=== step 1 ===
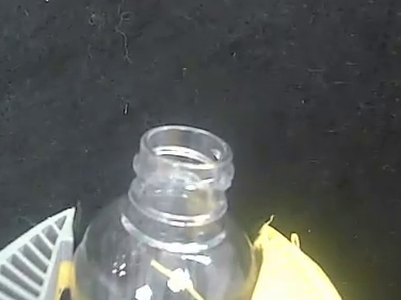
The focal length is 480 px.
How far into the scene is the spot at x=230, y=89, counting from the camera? 168 millimetres.
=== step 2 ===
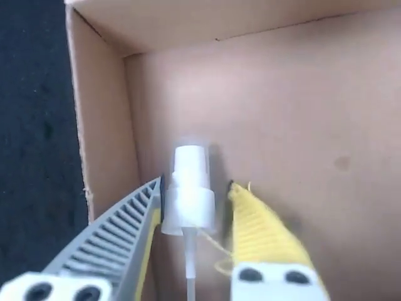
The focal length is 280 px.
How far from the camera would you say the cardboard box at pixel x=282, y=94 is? 143 millimetres.
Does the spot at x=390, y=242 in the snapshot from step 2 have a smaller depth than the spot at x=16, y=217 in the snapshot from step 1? Yes.
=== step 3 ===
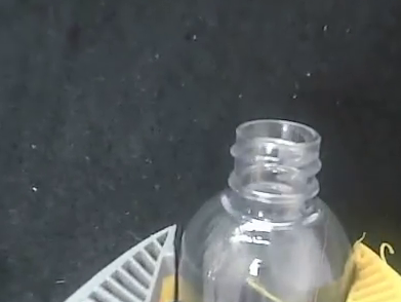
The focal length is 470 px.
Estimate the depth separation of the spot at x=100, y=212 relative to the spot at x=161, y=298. 33 millimetres.
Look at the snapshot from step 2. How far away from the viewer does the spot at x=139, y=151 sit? 153 millimetres.
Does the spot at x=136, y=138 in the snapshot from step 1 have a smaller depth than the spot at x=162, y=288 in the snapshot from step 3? No.
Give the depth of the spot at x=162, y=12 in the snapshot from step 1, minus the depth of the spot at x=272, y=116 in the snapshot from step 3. 30 millimetres.
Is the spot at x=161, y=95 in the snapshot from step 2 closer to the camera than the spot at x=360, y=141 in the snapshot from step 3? No.
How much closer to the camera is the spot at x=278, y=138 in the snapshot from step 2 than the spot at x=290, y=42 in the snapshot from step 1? 25 millimetres.
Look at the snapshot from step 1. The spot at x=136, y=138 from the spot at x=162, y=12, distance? 43 millimetres.
